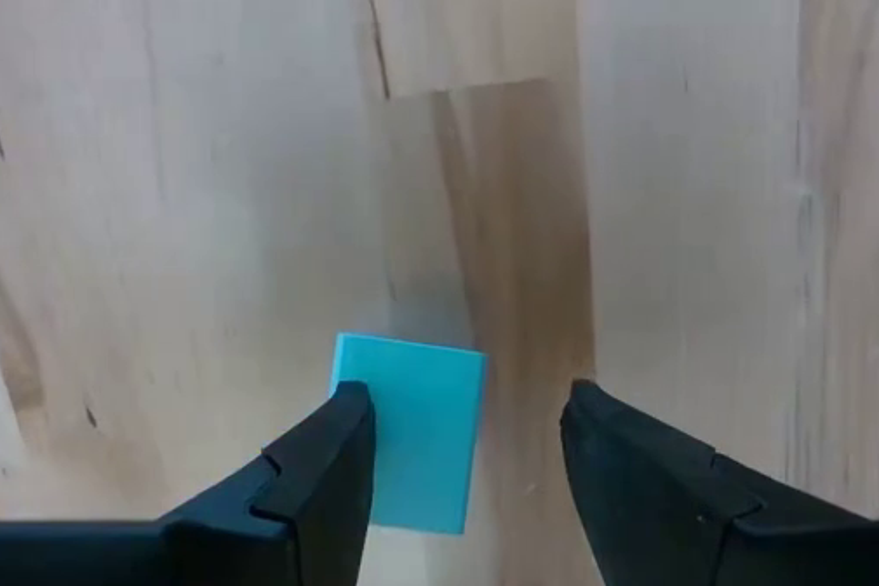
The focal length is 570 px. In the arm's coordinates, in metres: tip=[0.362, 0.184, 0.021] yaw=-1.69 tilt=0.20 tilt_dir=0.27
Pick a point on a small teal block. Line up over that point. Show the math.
Small teal block: at (409, 428)
Going straight down, the gripper lands at: (466, 412)
Offset right in the picture ≈ -0.011 m
Offset up in the picture ≈ -0.002 m
Picture right, in the arm's axes = (cos(yaw), sin(yaw)) = (cos(-1.69), sin(-1.69)) = (-0.119, -0.993)
Picture up, in the arm's axes = (-sin(yaw), cos(yaw)) = (0.993, -0.119)
Move = offset right × picture right + offset up × picture up = -0.011 × (-0.119, -0.993) + (-0.002) × (0.993, -0.119) = (-0.001, 0.011) m
Goal = tip + move = (0.362, 0.184) + (-0.001, 0.011) = (0.361, 0.195) m
Length of the move = √((-0.001)² + 0.011²) = 0.011 m
Already lined up (within 0.02 m)? 0.011 < 0.02, so yes
